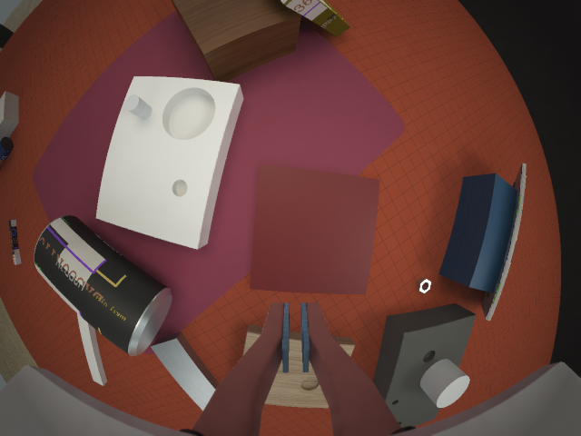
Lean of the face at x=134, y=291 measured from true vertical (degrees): 28
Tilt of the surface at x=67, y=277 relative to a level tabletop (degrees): 16
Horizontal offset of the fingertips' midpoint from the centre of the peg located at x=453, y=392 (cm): 19.7
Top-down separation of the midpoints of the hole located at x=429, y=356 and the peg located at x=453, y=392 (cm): 3.6
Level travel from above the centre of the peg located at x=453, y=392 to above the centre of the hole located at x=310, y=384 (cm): 13.1
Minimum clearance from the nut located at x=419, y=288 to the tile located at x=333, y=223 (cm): 5.6
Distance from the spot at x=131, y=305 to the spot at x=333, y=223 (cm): 16.2
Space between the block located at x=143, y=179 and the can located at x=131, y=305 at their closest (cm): 1.3
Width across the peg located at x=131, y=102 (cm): 1.3
